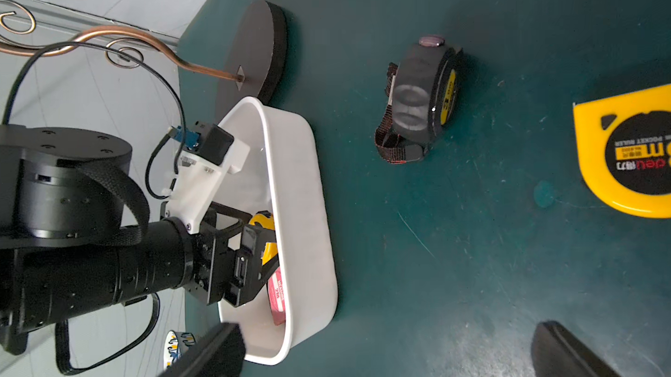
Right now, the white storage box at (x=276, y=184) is 21 centimetres from the gripper tips.
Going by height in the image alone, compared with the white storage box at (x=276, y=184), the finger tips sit lower.
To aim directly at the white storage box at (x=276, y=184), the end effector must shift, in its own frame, down.
